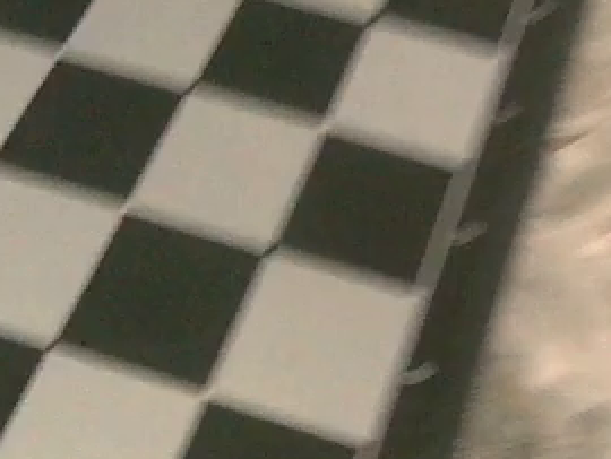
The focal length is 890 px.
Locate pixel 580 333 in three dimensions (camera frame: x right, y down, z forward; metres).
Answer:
(0.082, 0.031, 0.256)

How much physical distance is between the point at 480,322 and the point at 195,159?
0.088 m

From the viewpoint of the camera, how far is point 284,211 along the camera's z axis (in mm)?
237

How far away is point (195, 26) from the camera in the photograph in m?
0.269

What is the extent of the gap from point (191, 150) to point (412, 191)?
0.061 meters

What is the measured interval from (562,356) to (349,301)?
0.239ft

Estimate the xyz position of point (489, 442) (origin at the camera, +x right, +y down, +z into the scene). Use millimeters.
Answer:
(51, 60, 244)

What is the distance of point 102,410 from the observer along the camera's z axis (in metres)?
0.218

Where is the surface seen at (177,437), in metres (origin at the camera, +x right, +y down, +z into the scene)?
(-0.029, 0.048, 0.213)

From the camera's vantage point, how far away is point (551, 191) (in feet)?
0.915

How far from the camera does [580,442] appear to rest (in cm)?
24.1

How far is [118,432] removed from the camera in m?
0.215

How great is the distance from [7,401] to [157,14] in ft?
0.386

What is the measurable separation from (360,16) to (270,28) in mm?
27

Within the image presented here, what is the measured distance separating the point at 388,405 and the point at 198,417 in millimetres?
44

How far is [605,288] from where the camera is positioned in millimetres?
261

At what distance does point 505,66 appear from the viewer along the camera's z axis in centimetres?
25.3

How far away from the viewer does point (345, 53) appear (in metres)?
0.260
